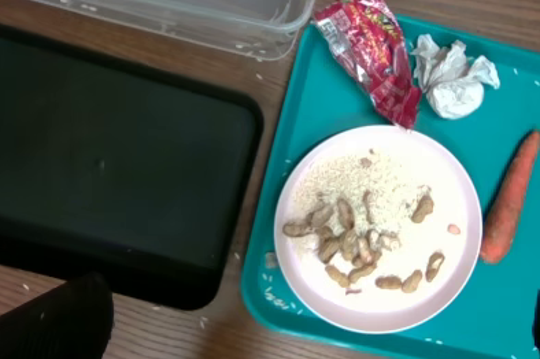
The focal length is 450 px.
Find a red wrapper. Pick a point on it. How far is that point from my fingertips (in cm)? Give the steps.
Where the fingertips would meet: at (320, 298), depth ≈ 9.5 cm
Red wrapper: at (358, 28), depth ≈ 38.4 cm
Forward = object depth - fingertip depth = 38.4 - 9.5 = 28.9 cm
Right of the fingertips ≈ 3.0 cm
Down from the fingertips ≈ -13.1 cm
Straight-line distance = √(forward² + right² + down²) = √(28.9² + 3.0² + (-13.1)²) = 31.9 cm
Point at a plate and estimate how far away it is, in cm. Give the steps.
Pixel: (403, 311)
Edge pixels: (378, 126), (378, 333)
Size in the image = 333 - 126 = 207 px
Actual size ≈ 18.5 cm
Depth = focal length · actual size / size in the image = 450 · 18.5 / 207 = 40.2 cm
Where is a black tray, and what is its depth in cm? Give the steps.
Pixel: (78, 148)
Edge pixels: (44, 272), (106, 56)
Size in the image = √((106 - 44)² + (272 - 56)²) = 225 px
Actual size ≈ 19.8 cm
Depth = focal length · actual size / size in the image = 450 · 19.8 / 225 = 39.6 cm
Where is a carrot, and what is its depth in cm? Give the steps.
Pixel: (502, 222)
Edge pixels: (488, 262), (532, 131)
Size in the image = √((532 - 488)² + (262 - 131)²) = 138 px
Actual size ≈ 12.8 cm
Depth = focal length · actual size / size in the image = 450 · 12.8 / 138 = 41.7 cm
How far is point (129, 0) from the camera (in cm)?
31.1
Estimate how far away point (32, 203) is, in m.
0.392
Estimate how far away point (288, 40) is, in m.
0.396
